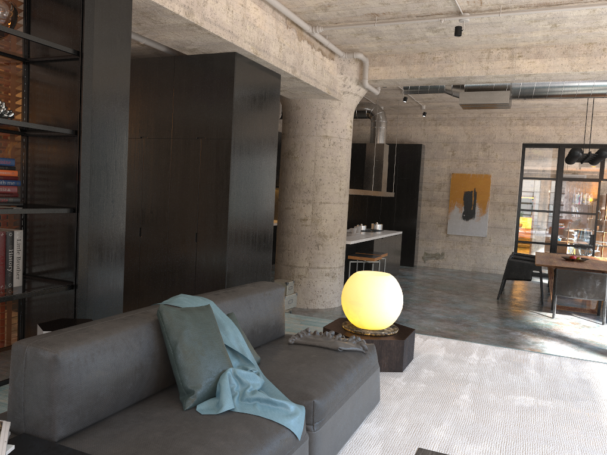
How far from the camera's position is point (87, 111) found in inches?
137

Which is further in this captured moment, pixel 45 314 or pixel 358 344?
pixel 45 314

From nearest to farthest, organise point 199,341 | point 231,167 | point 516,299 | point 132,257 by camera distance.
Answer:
point 199,341, point 231,167, point 132,257, point 516,299

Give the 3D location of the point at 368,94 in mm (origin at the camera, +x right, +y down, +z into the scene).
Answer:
(1350, -2768, 10982)

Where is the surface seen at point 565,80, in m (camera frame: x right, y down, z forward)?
(3.41, -1.91, 6.88)

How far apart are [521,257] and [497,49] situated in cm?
436

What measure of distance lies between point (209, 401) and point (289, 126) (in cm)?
610

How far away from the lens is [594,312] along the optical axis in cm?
844

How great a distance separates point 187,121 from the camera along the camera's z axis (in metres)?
5.41

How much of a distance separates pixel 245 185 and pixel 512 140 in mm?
8941

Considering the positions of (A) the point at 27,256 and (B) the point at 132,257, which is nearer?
(A) the point at 27,256

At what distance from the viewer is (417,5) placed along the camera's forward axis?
541cm

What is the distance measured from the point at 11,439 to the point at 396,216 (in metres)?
11.9

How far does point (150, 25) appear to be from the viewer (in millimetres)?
4467

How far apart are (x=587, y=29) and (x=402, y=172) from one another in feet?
23.8

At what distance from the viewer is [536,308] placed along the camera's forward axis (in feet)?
28.4

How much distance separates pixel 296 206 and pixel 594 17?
168 inches

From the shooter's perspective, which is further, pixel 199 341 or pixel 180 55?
pixel 180 55

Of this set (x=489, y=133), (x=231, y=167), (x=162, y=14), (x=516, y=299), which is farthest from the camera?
(x=489, y=133)

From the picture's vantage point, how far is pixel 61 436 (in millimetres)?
1737

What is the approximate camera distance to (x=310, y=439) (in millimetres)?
2236

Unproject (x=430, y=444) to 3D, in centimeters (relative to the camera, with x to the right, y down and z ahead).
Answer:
(63, 108, 264)

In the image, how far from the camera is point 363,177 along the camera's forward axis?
13457 millimetres
